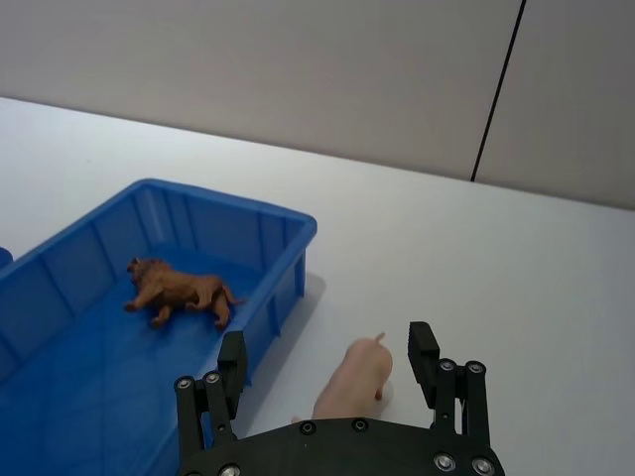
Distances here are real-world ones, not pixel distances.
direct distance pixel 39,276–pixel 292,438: 10.1 inches
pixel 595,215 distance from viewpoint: 17.8 inches
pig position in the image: 356,381
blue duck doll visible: N
